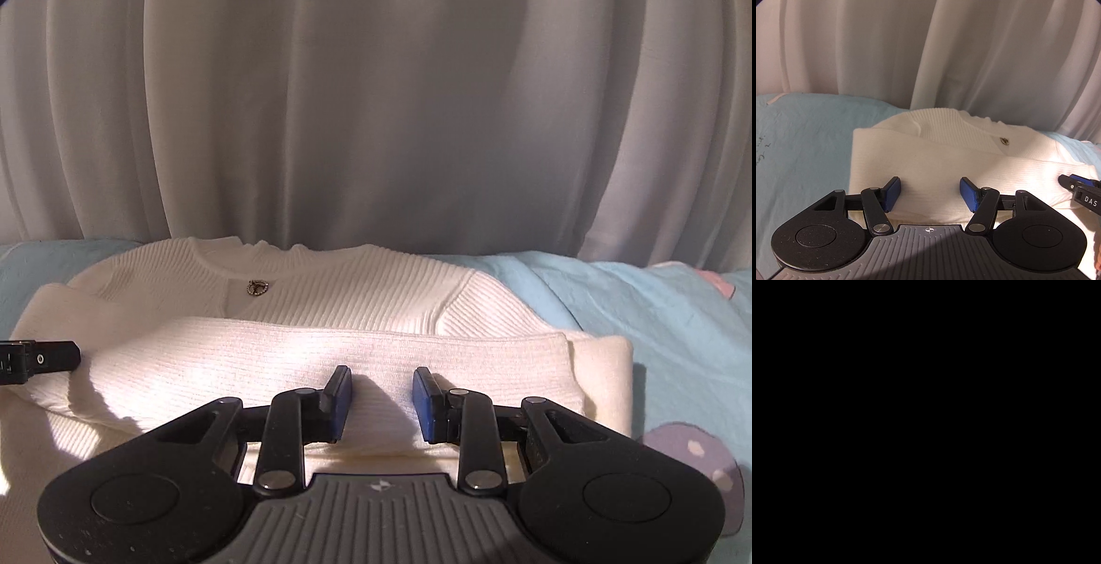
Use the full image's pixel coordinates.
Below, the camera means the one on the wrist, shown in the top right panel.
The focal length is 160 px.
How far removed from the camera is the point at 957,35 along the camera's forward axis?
0.263 m

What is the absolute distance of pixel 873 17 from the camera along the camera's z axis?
22.6 cm

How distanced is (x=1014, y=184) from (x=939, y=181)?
93mm

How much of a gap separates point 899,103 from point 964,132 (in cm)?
18.6

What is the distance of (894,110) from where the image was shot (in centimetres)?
28.8

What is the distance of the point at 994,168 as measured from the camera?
192 millimetres

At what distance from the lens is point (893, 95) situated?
352mm

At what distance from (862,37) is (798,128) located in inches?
8.32

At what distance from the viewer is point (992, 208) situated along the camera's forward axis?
7.7 cm

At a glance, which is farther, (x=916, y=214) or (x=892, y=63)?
(x=892, y=63)

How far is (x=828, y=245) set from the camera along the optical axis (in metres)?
0.044

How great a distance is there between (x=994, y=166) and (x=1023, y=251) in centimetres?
16.0

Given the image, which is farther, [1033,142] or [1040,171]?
[1033,142]

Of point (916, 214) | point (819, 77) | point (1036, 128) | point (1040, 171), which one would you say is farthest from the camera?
point (1036, 128)

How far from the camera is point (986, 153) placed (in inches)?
8.26

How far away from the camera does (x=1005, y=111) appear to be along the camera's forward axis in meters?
0.398

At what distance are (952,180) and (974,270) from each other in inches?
5.48

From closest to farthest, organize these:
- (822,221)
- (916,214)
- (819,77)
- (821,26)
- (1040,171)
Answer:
(822,221) → (916,214) → (1040,171) → (821,26) → (819,77)

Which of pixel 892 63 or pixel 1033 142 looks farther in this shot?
pixel 892 63

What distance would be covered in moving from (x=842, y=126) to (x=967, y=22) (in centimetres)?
29.8

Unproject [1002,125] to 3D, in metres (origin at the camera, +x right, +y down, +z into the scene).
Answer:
(0.145, -0.033, 0.294)

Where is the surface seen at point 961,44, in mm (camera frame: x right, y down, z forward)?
(66, -200, 283)

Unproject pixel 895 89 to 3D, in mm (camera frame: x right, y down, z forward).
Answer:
(-76, -120, 343)
